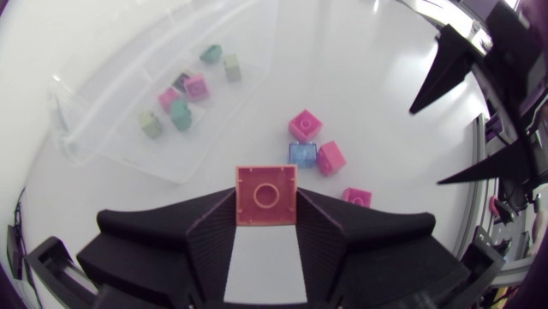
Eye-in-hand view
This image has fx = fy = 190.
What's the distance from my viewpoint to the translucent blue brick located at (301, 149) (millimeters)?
217 mm
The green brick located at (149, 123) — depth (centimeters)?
12.2 cm
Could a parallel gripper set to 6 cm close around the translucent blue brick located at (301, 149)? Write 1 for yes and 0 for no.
1
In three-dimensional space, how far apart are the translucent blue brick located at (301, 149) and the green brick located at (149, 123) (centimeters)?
15.8 cm
